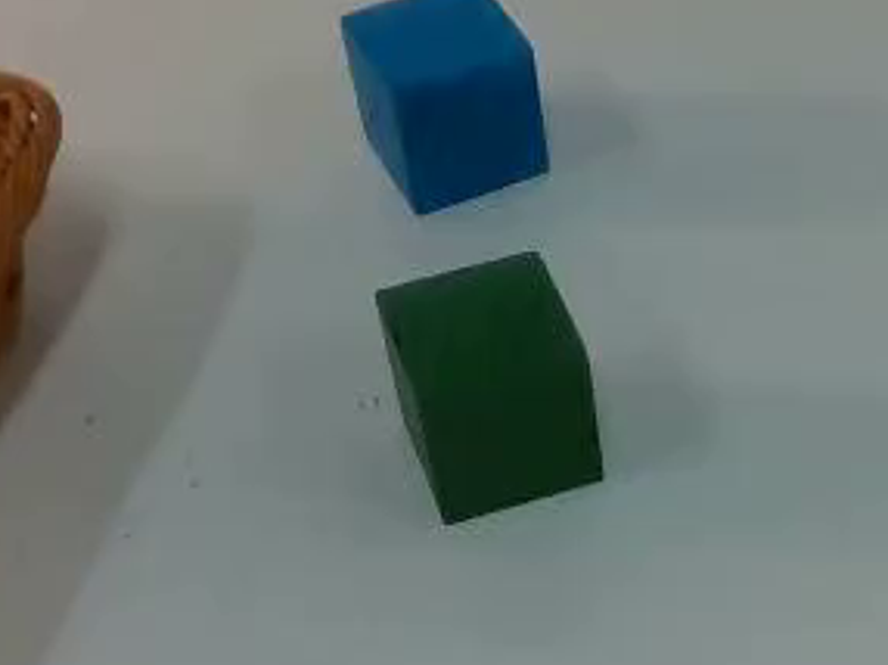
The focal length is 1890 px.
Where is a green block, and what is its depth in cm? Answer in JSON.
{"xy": [489, 362], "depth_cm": 51.0}
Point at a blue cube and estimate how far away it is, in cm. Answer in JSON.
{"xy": [442, 66], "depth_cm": 59.9}
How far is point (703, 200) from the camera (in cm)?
62.6
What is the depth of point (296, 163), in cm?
65.4
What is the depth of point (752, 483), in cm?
54.1
